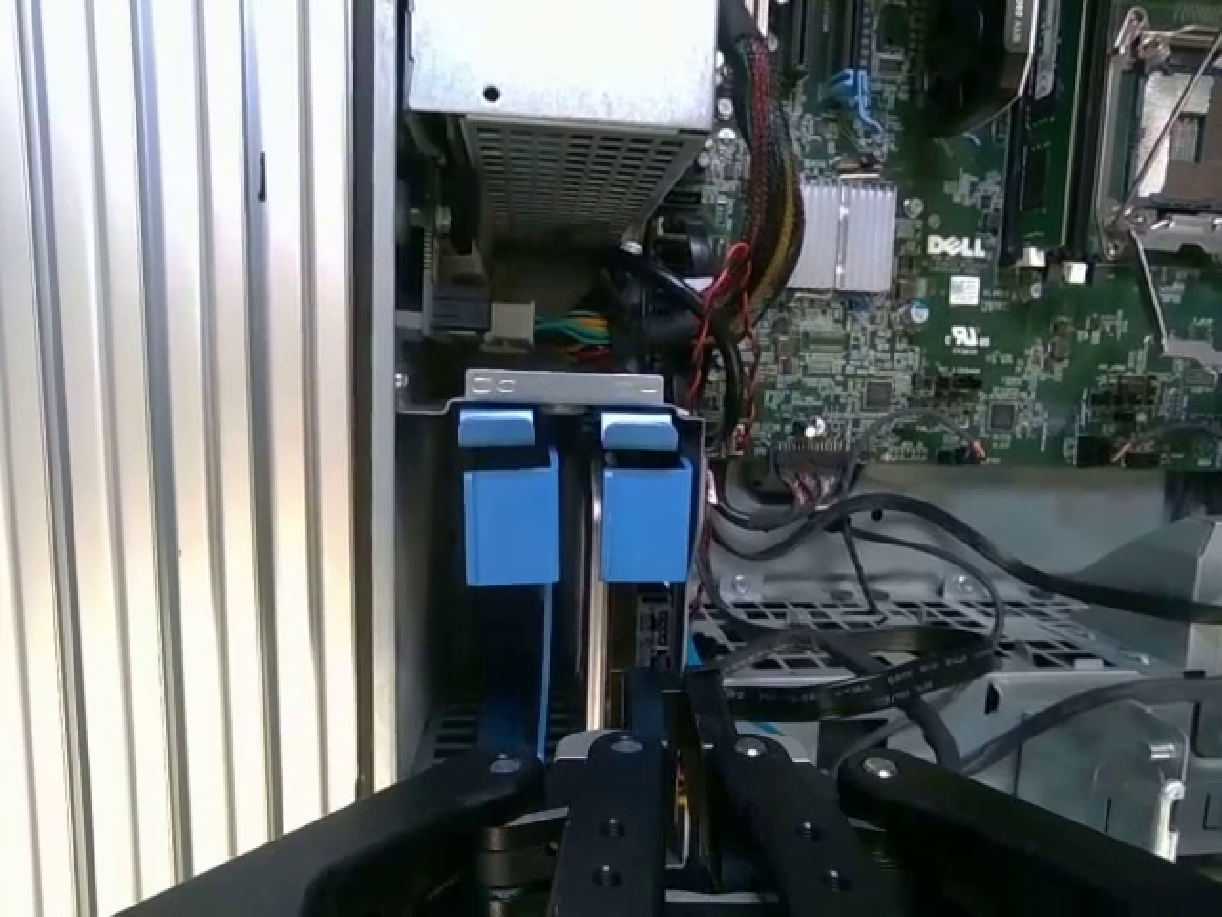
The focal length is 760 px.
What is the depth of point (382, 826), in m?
0.090
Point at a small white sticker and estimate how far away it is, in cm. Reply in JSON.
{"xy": [965, 287], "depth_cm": 31.8}
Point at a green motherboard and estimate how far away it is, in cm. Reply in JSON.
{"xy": [993, 362], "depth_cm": 32.5}
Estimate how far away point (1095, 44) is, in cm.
30.4
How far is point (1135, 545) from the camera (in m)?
0.283
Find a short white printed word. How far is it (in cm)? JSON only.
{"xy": [972, 243], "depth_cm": 31.7}
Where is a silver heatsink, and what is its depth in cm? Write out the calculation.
Pixel: (846, 235)
Endpoints: (840, 290), (844, 180)
Apparent size = sqrt((844 - 840)^2 + (290 - 180)^2) = 110 px
Real size: about 4.3 cm
Depth = focal length * real size / apparent size = 760 * 4.3 / 110 = 29.7 cm
